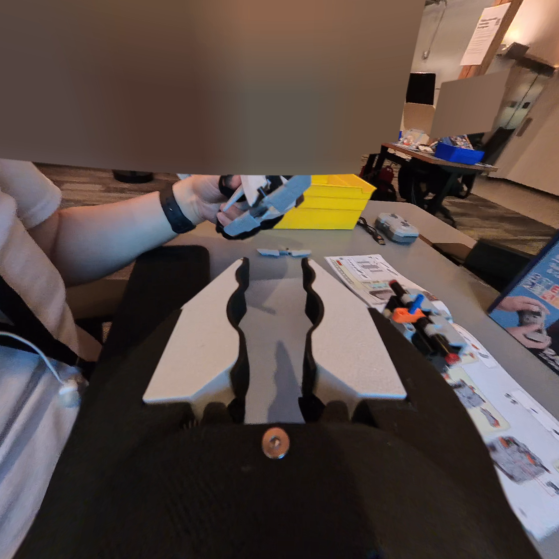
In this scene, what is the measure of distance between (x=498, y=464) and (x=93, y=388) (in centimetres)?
34.7

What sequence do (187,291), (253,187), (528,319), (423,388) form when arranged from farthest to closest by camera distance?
(528,319), (187,291), (253,187), (423,388)

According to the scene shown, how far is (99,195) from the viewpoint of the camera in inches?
81.42

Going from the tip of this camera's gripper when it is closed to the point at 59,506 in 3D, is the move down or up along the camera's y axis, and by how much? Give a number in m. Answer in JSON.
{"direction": "down", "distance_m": 0.056}

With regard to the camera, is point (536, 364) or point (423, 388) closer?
point (423, 388)

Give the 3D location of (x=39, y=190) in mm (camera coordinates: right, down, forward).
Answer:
(-270, -99, 263)

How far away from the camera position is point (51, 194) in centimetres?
27.9

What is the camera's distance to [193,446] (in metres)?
0.049

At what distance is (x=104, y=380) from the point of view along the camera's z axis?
19.3 cm

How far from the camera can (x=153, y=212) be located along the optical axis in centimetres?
31.8

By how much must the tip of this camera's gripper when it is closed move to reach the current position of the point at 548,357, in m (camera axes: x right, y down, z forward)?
(0.348, 0.114, 0.149)

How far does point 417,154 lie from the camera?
1961 mm

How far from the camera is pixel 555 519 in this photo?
17.9 centimetres

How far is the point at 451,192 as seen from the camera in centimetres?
251.3

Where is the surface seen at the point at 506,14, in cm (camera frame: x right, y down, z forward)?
(217.5, -254.3, 224.7)

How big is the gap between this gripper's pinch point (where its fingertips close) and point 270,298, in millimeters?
183

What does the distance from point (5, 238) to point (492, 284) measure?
27.06 inches

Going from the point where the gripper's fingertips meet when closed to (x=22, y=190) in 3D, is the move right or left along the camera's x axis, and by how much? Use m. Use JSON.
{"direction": "left", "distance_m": 0.268}

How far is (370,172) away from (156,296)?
137.96 inches

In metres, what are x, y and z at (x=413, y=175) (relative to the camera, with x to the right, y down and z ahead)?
(1.435, -1.116, 2.515)

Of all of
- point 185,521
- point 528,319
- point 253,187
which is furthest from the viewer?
point 528,319

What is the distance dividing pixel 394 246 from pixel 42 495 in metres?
0.585

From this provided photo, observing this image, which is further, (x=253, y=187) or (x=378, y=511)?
(x=253, y=187)

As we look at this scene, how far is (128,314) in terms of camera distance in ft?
0.818

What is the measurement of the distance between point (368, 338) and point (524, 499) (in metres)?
0.250

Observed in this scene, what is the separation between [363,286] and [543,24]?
737.7cm
